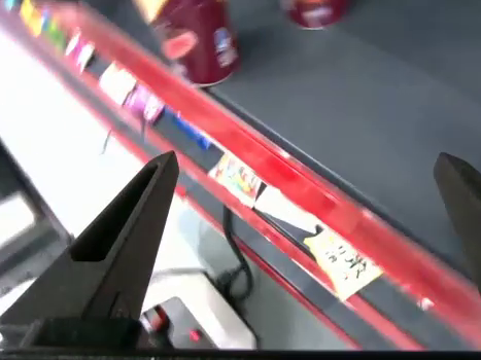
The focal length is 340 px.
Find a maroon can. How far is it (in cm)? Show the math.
Location: (315, 8)
Edge pixels: (283, 9), (346, 9)
Apparent span = 346 - 283 = 63 px
Actual span ≈ 6.2 cm
Depth = focal length · actual span / apparent span = 340 · 6.2 / 63 = 33.5 cm
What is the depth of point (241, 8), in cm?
35.8
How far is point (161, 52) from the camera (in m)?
0.343
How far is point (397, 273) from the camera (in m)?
0.253
